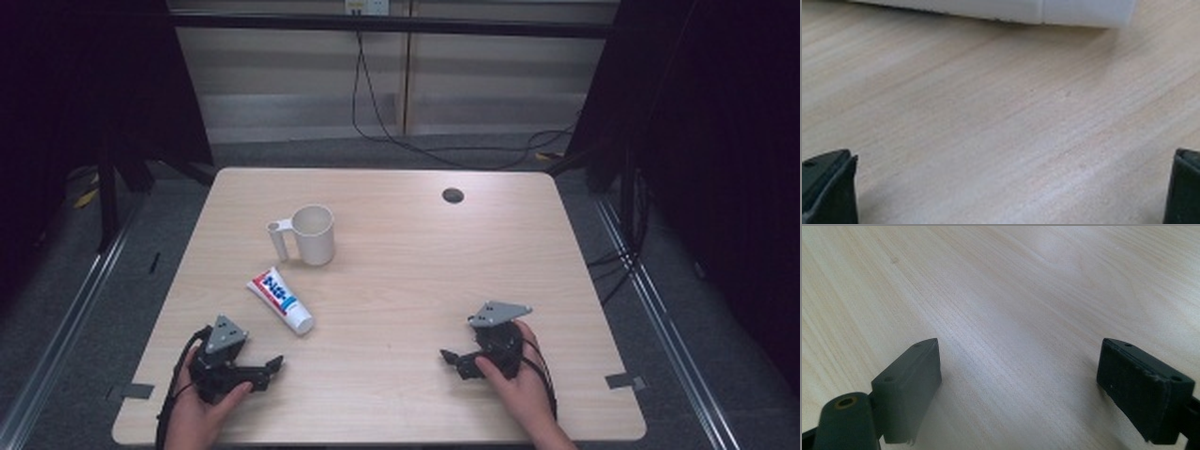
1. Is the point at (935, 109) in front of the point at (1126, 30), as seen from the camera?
Yes
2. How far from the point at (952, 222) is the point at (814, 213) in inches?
1.7 inches
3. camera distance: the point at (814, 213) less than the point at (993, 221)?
Yes
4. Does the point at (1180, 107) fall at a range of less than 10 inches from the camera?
Yes
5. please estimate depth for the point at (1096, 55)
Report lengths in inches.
5.4 inches
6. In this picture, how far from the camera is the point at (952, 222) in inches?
4.1 inches
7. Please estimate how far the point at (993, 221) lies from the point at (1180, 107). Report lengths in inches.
2.7 inches
